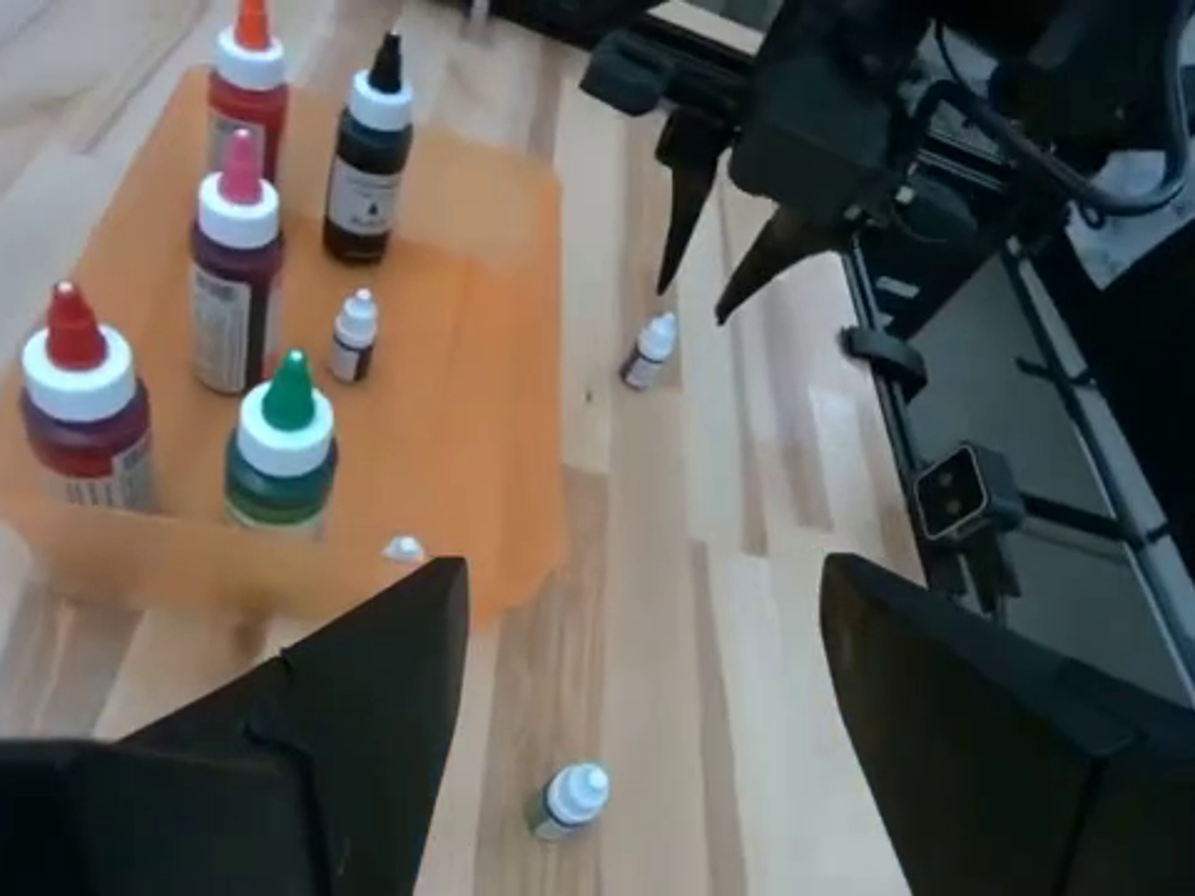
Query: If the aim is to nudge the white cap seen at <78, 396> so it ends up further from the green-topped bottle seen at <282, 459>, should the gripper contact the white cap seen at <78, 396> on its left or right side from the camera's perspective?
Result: Right.
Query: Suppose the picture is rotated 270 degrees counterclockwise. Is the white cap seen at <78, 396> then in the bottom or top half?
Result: Top.
